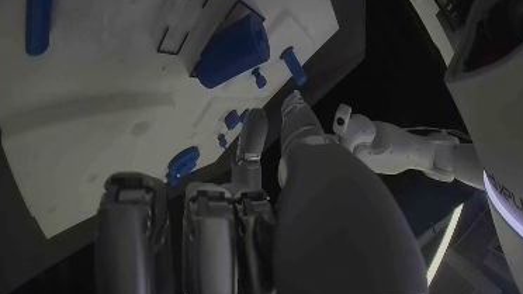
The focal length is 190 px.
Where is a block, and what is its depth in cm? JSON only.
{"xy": [232, 52], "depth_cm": 13.1}
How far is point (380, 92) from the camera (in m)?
1.017
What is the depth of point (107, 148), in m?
0.139
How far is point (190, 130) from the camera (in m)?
0.260
